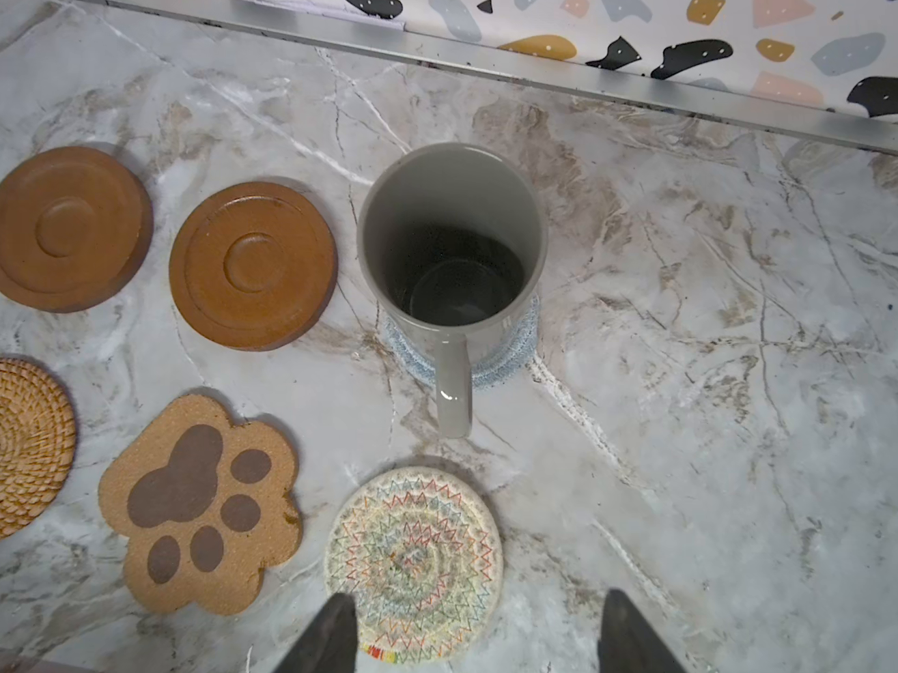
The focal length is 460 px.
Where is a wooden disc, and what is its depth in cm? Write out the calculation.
Location: (67, 214)
Edges: (2, 181), (127, 281)
Size in pixels = sqrt((127 - 2)^2 + (281 - 181)^2) = 160 px
Actual size: about 11.3 cm
Depth = focal length * actual size / size in pixels = 460 * 11.3 / 160 = 32.5 cm
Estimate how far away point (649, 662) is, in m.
0.073
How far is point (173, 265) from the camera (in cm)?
30.4
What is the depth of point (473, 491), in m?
0.281
